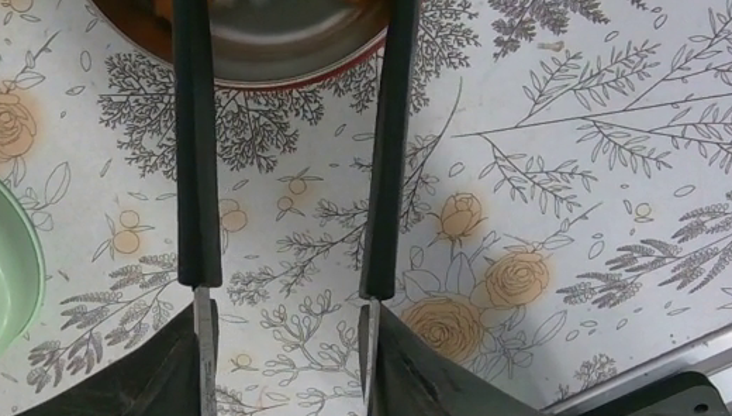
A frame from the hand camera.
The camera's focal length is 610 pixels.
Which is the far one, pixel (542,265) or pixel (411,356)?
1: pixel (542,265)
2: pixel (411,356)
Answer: 1
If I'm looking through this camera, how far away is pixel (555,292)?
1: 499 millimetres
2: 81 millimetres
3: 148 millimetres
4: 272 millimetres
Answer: 4
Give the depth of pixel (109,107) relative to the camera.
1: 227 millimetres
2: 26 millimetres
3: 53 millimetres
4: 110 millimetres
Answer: 1
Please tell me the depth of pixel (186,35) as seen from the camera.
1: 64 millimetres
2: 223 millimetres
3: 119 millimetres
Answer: 3
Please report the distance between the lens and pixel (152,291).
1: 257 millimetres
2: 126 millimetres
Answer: 1
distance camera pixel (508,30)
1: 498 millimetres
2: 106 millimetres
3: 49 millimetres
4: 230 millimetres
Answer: 4
